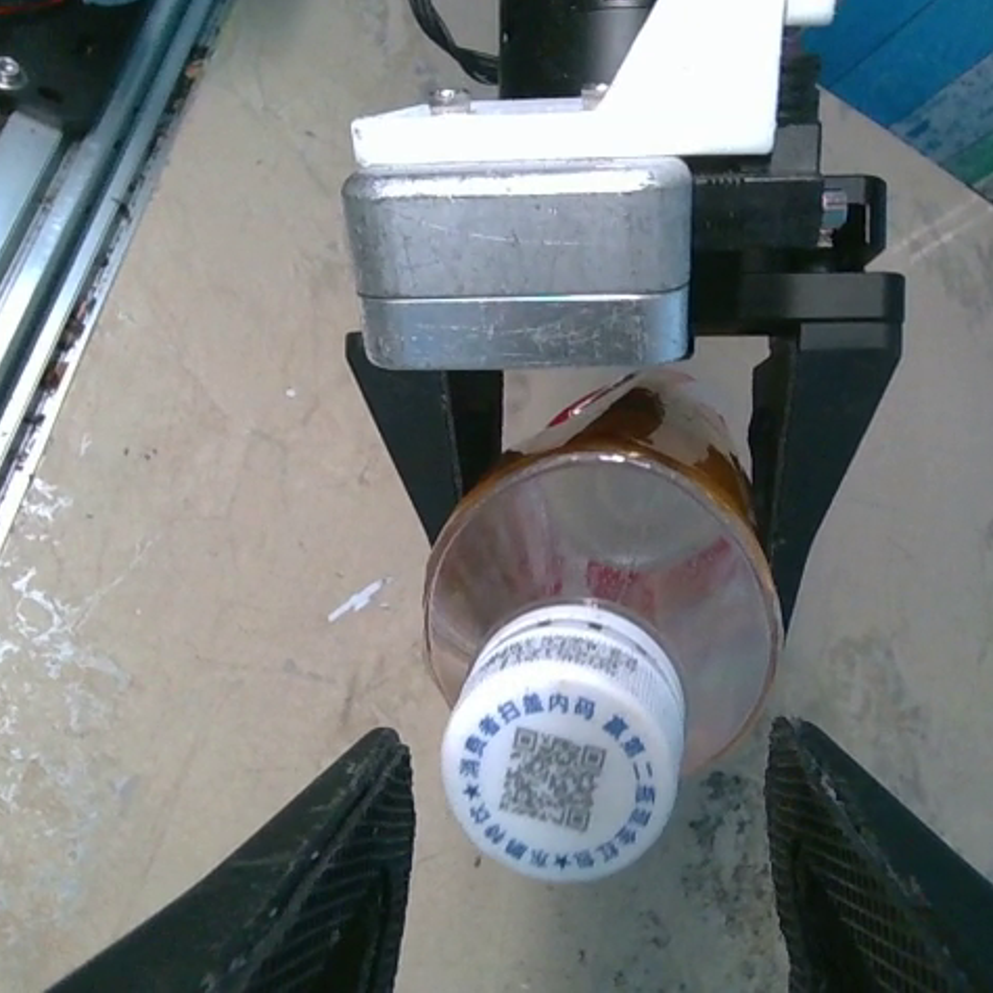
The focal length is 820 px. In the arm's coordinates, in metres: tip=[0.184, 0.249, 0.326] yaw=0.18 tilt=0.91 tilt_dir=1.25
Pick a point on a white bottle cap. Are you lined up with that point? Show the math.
White bottle cap: pixel (563, 774)
Spot straight below the gripper: (585, 765)
Offset right in the image ~ -0.001 m
Offset up in the image ~ -0.001 m
Image right, in the arm's axes = (cos(yaw), sin(yaw)) = (cos(0.18), sin(0.18)) = (0.984, 0.179)
Image up, in the arm's axes = (-sin(yaw), cos(yaw)) = (-0.179, 0.984)
Move = offset right * image right + offset up * image up = -0.001 * (0.984, 0.179) + (-0.001) * (-0.179, 0.984) = (-0.001, -0.001) m
Target = tip + move = (0.184, 0.249) + (-0.001, -0.001) = (0.183, 0.248) m
Length of the move = sqrt((-0.001)**2 + (-0.001)**2) = 0.001 m
Lined up (within 0.02 m)? 0.001 < 0.02, so yes
